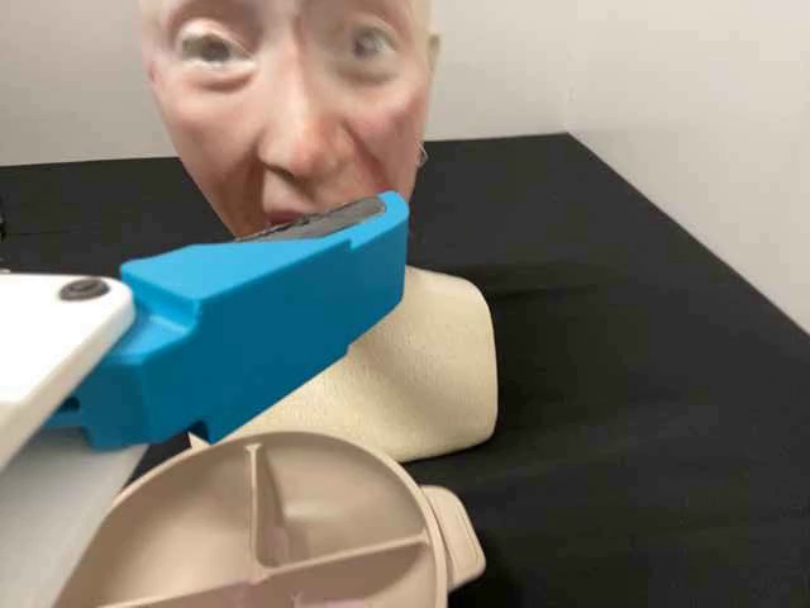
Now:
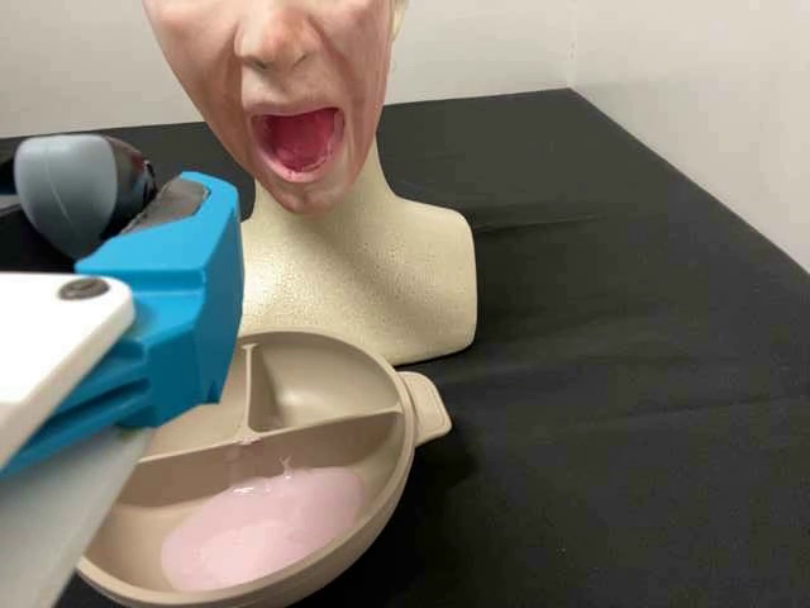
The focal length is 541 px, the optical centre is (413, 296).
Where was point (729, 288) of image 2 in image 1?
[757, 373]
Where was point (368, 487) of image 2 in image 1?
out of view
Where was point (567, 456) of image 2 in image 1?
[608, 585]
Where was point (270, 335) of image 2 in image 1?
[276, 435]
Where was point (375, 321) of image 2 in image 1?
[389, 413]
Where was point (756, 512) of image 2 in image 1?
out of view
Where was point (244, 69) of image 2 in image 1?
[268, 173]
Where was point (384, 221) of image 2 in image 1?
[401, 302]
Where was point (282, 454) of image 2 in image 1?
[294, 590]
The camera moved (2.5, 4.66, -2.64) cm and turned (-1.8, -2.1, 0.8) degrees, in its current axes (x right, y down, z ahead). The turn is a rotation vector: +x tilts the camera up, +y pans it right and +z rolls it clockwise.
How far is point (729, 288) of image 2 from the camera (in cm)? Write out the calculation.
Same point in image 1: (757, 373)
Lens distortion: small
With the camera's turn undone = (757, 373) rotated by (1.8, 2.1, -0.8) degrees = (785, 352)
Disparity in y = 352 - 288 = 64 px
Pixels from centre = 352 - 296 = 56 px
Depth = (focal length * move down - pixels from centre * move ahead) / disparity = (541 * 4.66 - 56 * (-2.64)) / 64 = (2521.06 - (-147.84)) / 64 = 2668.9 / 64 = 41.7 cm
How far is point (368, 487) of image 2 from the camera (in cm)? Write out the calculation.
Same point in image 1: out of view, so can't triangulate
Depth by eye ~ 29.0 cm
